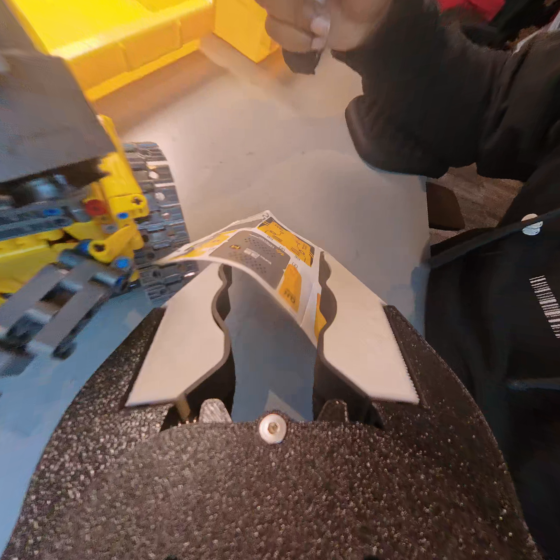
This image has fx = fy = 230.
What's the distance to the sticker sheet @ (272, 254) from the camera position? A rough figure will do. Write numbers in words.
fifteen centimetres
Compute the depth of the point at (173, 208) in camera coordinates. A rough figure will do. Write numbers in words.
sixteen centimetres
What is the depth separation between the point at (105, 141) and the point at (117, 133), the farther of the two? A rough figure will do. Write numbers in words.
sixteen centimetres
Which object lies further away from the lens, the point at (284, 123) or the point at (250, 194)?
the point at (284, 123)
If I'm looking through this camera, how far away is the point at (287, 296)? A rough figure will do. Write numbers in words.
fourteen centimetres
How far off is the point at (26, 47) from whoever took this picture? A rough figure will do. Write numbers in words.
six centimetres
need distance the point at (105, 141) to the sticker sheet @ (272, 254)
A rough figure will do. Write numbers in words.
nine centimetres
